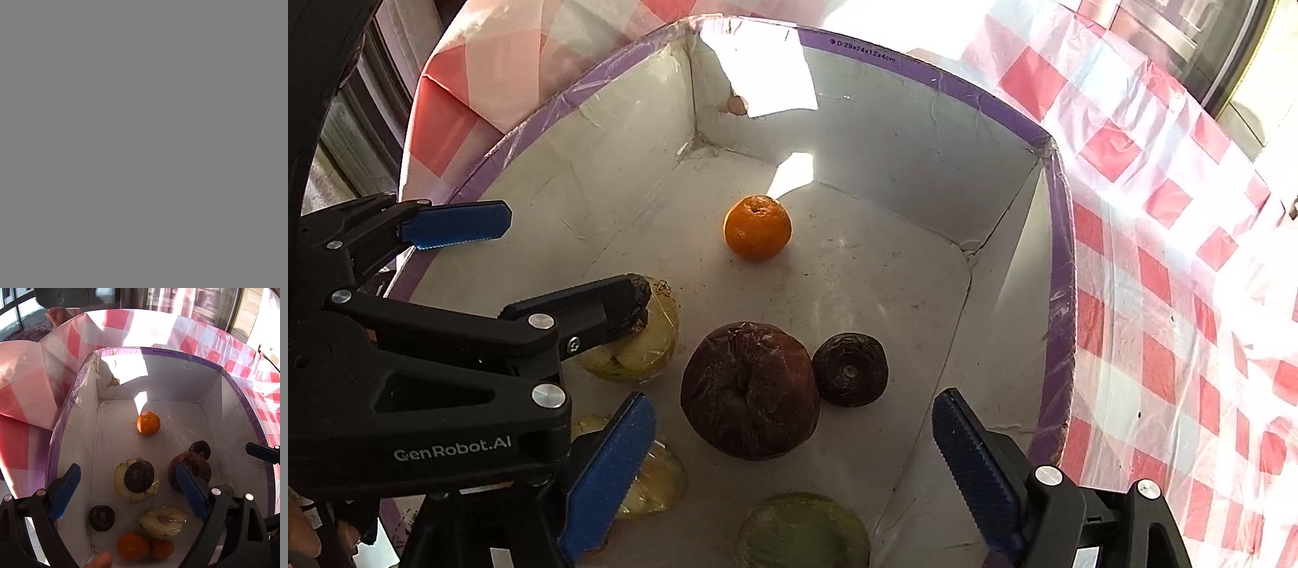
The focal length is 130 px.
Of the pale plastic-wrapped fruit @ <135, 495> and the pale pear-shaped wrapped fruit @ <162, 521>, the one with the larger depth is the pale plastic-wrapped fruit.
The vector from the dark wrinkled round fruit @ <139, 477> to the small bright orange mandarin @ <148, 422> has a length of 10.0 cm.
Comparing how far the spot at pixel <169, 378> and the dark wrinkled round fruit @ <139, 477> are from the camera, the nearer is the dark wrinkled round fruit @ <139, 477>.
The small bright orange mandarin @ <148, 422> appears at a camera distance of 22.1 cm.
By my estimate, the large dark red shrivelled fruit @ <195, 463> is 16.3 cm from the camera.
The estimated depth of the spot at pixel <147, 414> from the camera is 22.7 cm.
The depth gap between the spot at pixel <60, 436> and the farther spot at pixel <130, 447> is 11.9 cm.
